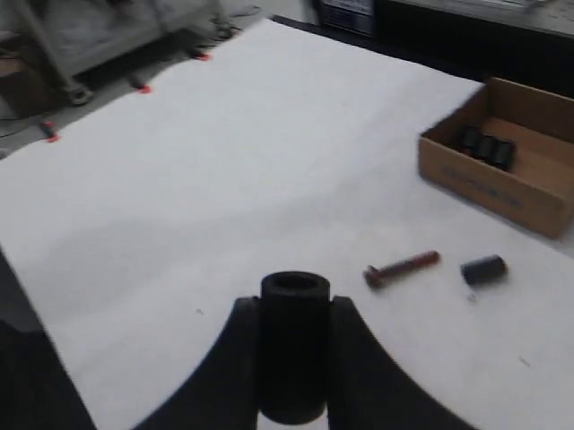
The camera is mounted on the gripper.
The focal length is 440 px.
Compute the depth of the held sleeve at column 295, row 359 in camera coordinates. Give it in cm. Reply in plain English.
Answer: It's 10.3cm away.
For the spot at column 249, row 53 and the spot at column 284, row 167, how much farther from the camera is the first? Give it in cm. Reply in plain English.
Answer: The gap is 22.8cm.
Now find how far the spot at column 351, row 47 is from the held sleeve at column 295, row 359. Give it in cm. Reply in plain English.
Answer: My estimate is 71.8cm.
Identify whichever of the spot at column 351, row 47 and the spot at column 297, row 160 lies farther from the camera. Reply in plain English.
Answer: Probably the spot at column 351, row 47.
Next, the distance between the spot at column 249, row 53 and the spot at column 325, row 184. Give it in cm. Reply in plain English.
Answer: Around 37.8cm, point to point.
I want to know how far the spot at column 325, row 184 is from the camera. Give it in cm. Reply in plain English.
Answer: 53.2cm from the camera.
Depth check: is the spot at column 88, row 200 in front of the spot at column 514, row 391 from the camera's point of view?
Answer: no
